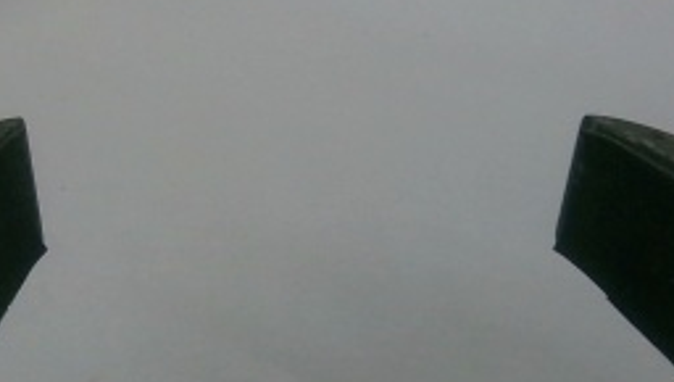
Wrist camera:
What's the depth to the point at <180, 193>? 0.206 meters, roughly.
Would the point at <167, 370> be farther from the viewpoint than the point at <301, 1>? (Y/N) N
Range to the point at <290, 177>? The point at <290, 177> sits about 0.216 meters away.
